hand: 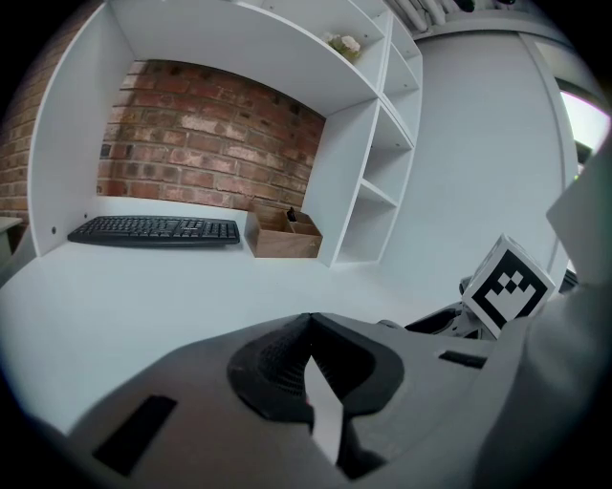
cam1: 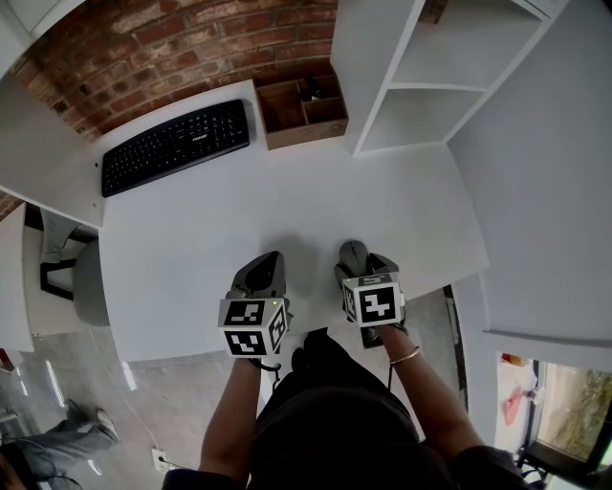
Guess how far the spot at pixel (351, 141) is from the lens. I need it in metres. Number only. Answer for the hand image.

0.358

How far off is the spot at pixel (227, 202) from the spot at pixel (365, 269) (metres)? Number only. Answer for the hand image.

0.538

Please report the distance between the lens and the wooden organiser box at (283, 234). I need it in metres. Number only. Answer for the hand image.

0.354

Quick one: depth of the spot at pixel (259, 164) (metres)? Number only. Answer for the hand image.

0.475

